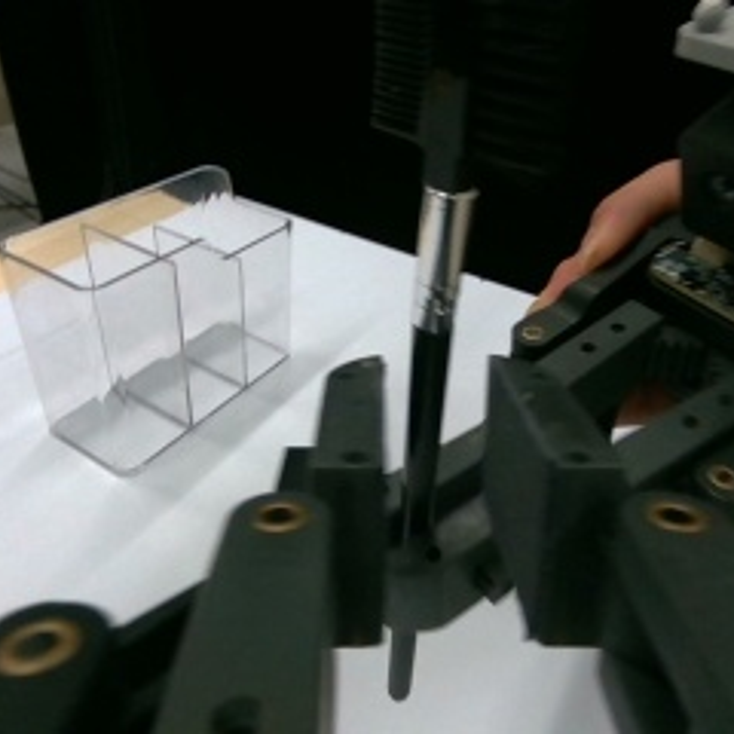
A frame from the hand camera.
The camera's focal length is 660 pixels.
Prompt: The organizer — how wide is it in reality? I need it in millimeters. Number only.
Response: 130

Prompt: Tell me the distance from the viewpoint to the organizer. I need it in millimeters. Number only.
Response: 269

